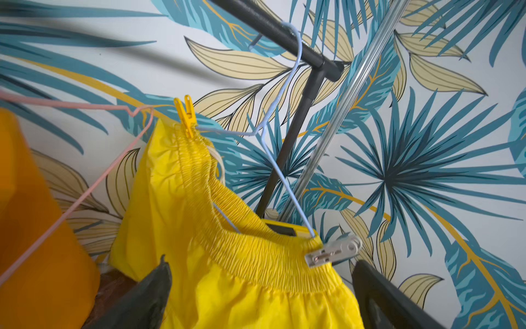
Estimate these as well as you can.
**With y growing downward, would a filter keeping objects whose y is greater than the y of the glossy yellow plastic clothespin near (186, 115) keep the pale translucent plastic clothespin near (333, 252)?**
yes

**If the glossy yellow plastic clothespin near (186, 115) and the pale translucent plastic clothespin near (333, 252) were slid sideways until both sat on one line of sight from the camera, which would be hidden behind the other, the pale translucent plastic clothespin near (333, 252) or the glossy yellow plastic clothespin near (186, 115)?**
the glossy yellow plastic clothespin

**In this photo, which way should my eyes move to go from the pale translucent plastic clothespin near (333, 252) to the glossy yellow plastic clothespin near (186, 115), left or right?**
left

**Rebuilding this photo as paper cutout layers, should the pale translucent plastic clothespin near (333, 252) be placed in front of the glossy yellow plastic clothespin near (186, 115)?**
yes

